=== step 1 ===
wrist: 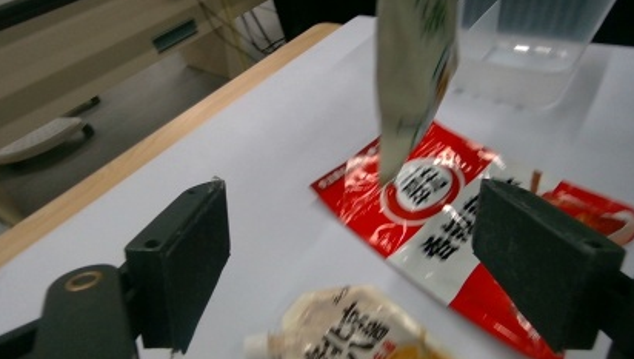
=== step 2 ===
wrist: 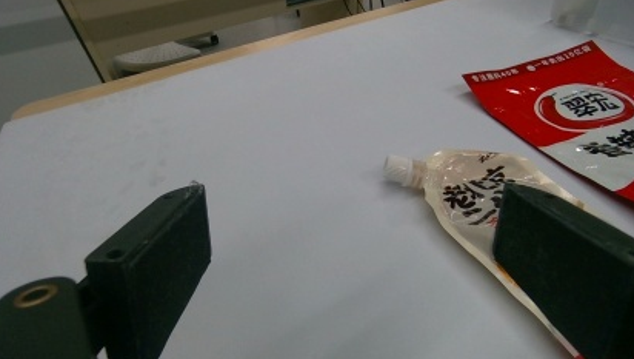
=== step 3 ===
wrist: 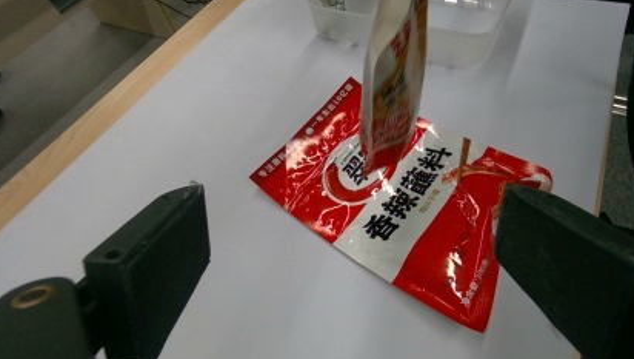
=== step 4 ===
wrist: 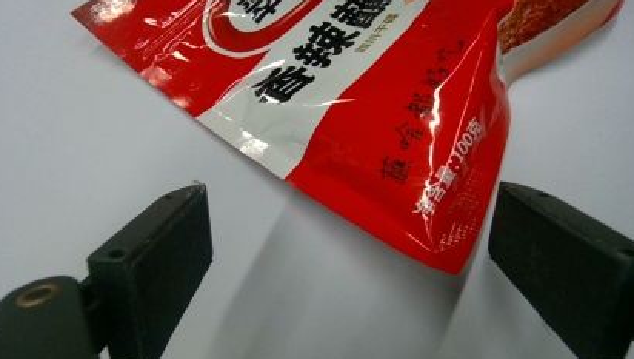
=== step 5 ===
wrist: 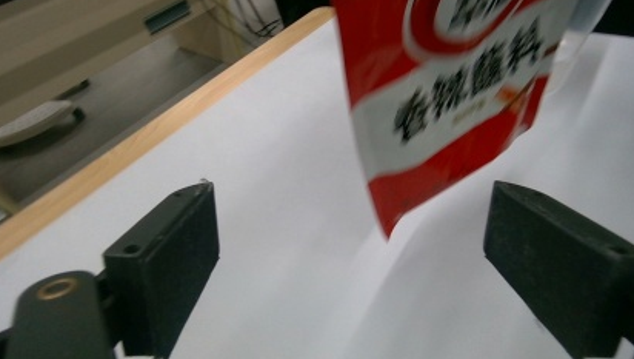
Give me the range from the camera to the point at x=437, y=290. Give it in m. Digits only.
0.254
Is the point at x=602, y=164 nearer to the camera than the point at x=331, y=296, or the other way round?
point at x=331, y=296
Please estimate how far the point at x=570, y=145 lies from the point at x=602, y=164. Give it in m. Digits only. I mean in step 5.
0.031
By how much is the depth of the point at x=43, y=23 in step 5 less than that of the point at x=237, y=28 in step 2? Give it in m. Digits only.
1.106
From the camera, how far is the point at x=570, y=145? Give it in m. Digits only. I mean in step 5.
0.326
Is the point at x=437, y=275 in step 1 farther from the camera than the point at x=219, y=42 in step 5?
no
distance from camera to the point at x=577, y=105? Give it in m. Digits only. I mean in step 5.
0.361
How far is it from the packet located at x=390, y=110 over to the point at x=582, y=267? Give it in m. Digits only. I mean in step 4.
0.071
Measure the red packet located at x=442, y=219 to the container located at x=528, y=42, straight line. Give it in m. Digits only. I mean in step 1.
0.323
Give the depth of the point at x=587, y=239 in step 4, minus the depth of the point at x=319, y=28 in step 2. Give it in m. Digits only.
-0.464
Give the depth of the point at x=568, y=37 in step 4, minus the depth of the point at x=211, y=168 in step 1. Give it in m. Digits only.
-0.255
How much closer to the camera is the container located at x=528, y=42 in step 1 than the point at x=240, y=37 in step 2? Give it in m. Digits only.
1.618
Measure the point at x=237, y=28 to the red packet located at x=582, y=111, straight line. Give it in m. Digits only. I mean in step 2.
2.210
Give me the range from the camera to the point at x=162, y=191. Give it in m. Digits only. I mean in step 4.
0.140
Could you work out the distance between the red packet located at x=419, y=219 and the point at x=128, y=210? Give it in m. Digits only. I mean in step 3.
0.278
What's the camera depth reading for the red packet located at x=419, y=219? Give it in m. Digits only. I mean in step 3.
0.270
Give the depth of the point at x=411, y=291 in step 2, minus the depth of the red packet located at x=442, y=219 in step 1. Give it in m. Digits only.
-0.107
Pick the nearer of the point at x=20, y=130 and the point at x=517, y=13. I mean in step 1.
point at x=517, y=13
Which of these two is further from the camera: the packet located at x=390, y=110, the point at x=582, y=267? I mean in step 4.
packet located at x=390, y=110
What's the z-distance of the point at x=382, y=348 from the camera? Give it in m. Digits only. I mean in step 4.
0.103
